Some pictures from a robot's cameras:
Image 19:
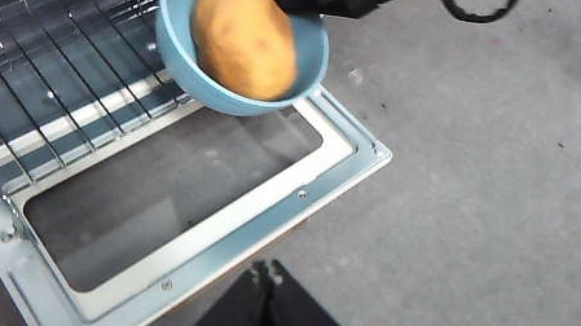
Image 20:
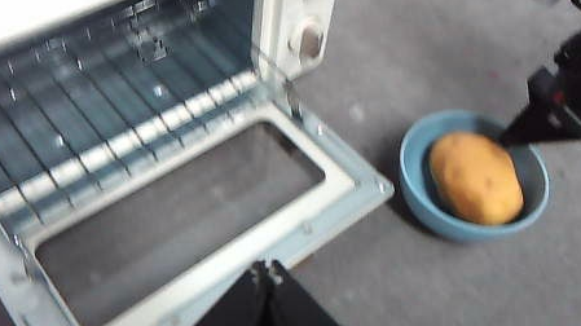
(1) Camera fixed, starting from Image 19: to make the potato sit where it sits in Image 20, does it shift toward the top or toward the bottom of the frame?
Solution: Toward the bottom.
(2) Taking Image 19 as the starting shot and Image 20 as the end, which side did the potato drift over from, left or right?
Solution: Left.
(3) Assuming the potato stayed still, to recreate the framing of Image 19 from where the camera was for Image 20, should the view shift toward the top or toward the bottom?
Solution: Toward the bottom.
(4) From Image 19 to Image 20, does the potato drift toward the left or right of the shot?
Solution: Right.
